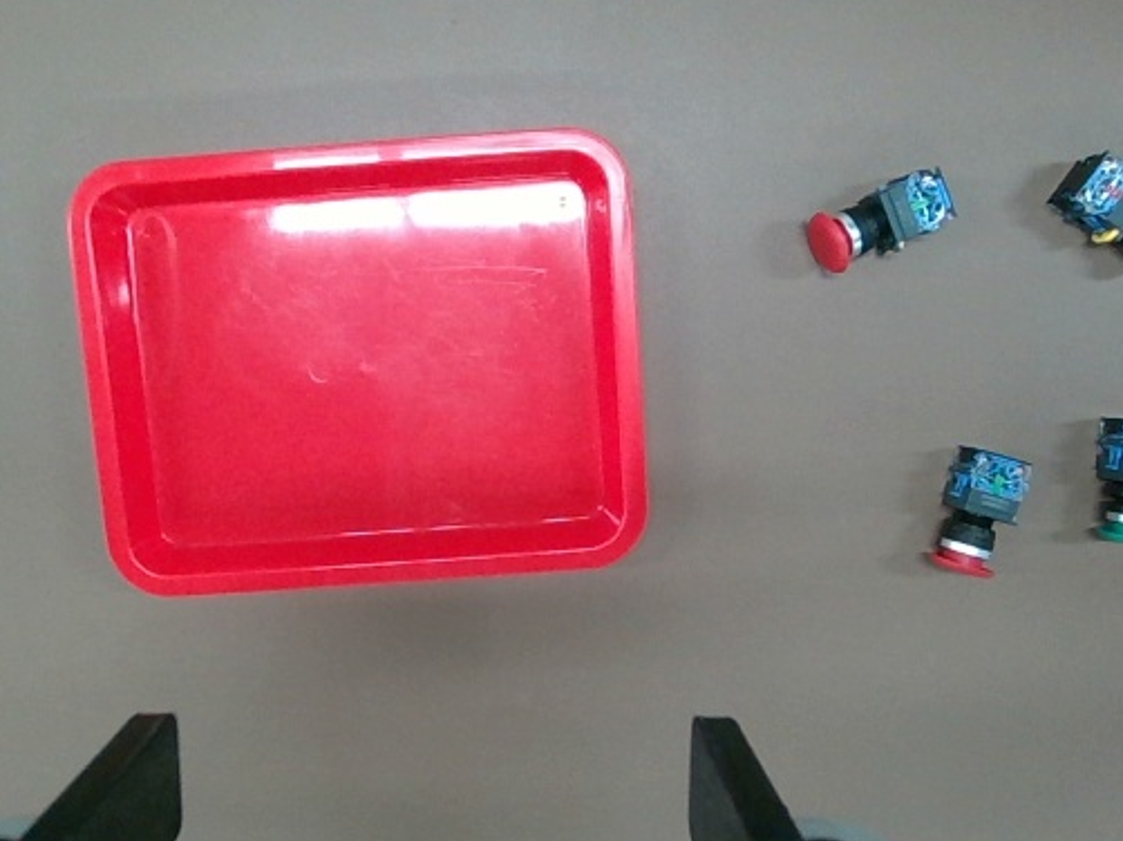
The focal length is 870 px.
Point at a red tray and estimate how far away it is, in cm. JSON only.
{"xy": [363, 352], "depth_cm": 54.2}
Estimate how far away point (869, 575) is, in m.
0.563
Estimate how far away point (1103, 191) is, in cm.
50.7
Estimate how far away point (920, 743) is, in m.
0.577
